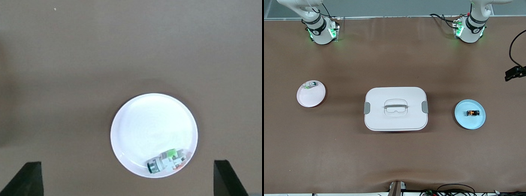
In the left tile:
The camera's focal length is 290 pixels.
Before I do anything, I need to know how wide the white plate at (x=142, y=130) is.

about 18.5 centimeters

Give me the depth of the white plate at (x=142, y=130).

about 62.2 centimeters

